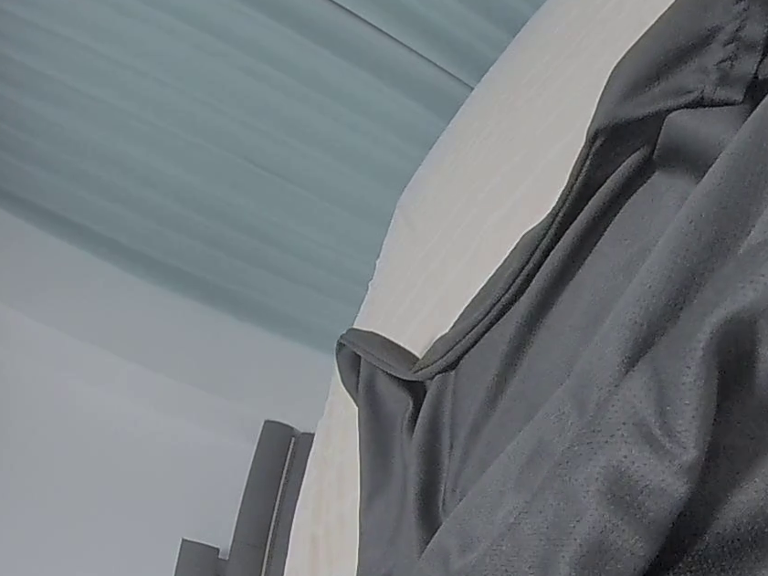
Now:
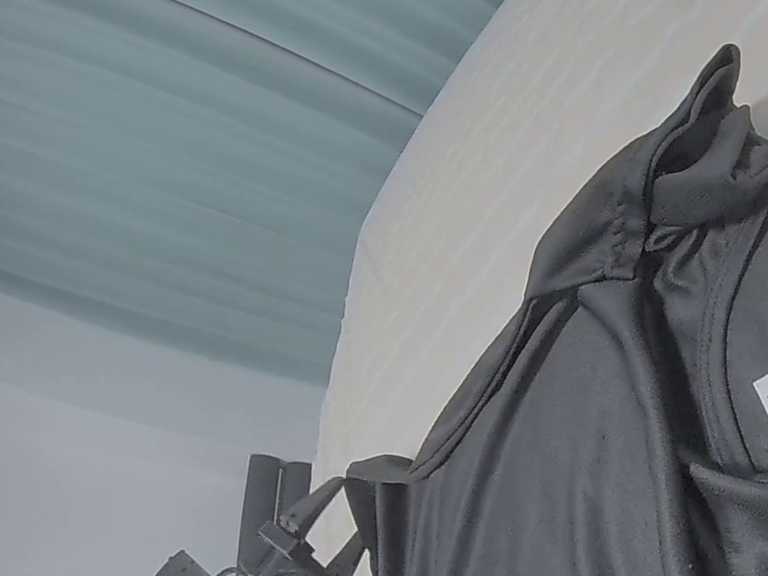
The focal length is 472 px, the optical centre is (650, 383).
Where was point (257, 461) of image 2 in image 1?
[269, 428]
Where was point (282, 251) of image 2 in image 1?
[318, 215]
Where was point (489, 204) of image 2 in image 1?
[544, 117]
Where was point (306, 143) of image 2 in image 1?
[354, 106]
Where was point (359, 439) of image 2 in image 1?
hidden
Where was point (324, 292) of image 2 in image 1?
[356, 263]
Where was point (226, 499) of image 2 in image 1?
[233, 463]
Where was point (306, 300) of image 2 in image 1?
[337, 269]
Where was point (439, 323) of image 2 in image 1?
[470, 242]
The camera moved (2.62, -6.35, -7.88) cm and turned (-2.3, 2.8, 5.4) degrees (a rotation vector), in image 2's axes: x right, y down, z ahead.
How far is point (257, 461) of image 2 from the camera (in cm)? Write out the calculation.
Same point in image 1: (269, 428)
Lens distortion: too large to triangulate
Estimated depth ≈ 185.0 cm
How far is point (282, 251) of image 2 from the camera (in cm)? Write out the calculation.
Same point in image 1: (318, 215)
Lens distortion: too large to triangulate
Estimated depth ≈ 155.5 cm
